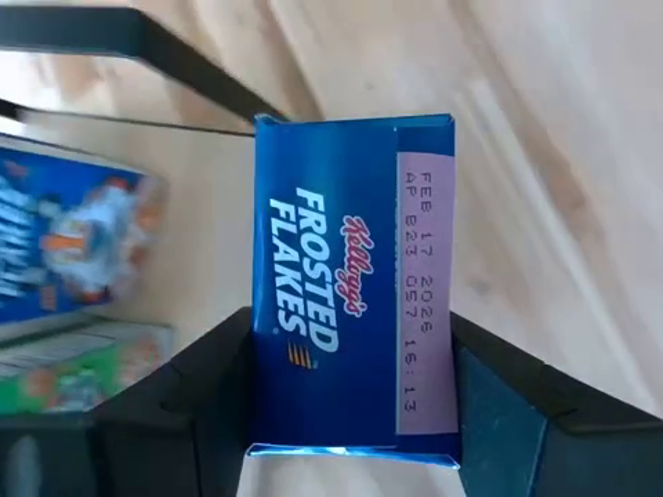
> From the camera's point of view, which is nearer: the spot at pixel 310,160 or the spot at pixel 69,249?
Going with the spot at pixel 310,160.
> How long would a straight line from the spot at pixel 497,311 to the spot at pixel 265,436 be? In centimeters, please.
roughly 19.1cm
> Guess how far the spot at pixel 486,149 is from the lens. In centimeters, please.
The depth is 24.7cm.
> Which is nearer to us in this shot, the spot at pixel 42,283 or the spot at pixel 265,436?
The spot at pixel 265,436 is closer.
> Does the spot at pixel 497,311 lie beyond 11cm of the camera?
yes
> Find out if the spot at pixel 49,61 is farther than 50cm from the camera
no
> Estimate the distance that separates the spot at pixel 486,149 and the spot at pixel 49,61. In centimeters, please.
Looks like 31.5cm.
